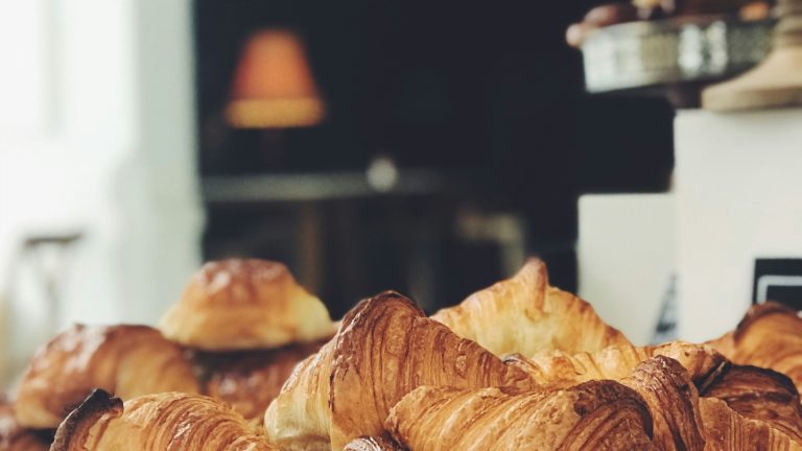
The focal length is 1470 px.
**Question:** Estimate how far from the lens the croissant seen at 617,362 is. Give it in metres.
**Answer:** 0.76

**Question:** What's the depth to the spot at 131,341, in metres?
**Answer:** 1.02

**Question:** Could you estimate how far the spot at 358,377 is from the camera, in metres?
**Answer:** 0.71

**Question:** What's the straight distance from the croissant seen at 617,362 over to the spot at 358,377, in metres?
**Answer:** 0.14

